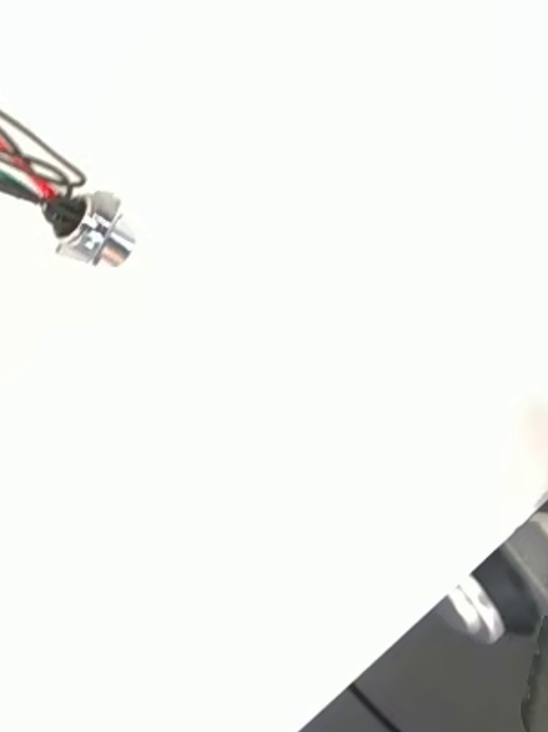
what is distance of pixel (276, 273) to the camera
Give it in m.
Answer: About 0.381 m from the camera.
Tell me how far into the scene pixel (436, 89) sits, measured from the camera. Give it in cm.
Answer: Close to 40.0 cm.
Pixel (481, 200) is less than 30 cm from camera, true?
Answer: No
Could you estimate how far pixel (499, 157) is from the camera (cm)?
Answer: 43.3 cm from the camera.
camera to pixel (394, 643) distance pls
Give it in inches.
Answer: It's roughly 21.2 in from the lens.
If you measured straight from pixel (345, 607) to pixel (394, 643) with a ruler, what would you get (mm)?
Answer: Estimated: 101 mm.
